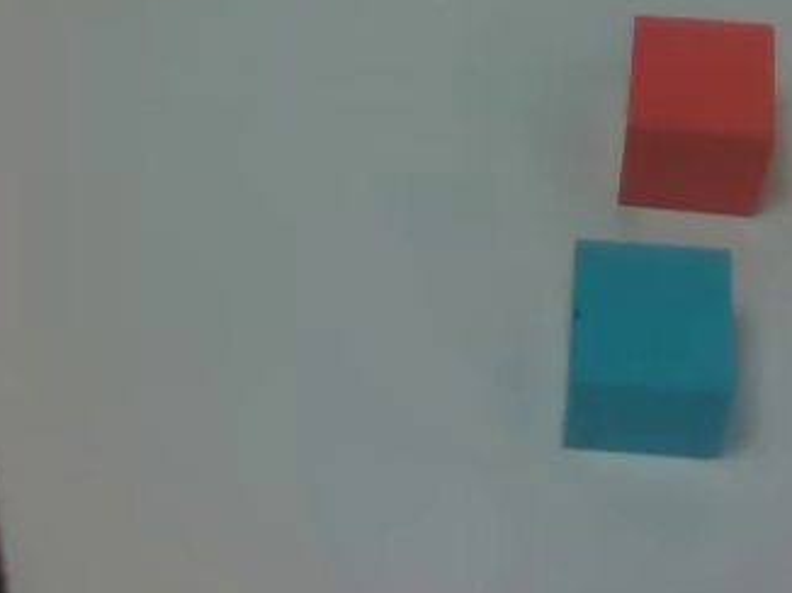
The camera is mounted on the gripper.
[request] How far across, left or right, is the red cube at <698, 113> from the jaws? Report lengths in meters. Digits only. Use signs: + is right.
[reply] +0.063
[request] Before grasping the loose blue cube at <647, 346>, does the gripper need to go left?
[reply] No
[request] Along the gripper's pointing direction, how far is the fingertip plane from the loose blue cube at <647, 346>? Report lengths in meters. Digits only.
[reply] 0.205
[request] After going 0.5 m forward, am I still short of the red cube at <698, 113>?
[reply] No
